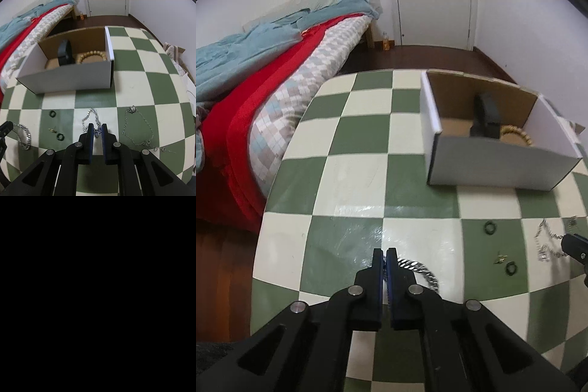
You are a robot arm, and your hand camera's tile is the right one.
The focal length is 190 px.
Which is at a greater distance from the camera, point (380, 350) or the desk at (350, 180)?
The desk at (350, 180).
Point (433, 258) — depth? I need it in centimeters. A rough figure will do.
~15 cm.
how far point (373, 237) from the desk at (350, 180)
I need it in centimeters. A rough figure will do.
~7 cm.
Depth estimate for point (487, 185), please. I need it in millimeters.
~183 mm.
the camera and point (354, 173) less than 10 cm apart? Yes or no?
No.
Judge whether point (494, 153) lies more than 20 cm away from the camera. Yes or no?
No.
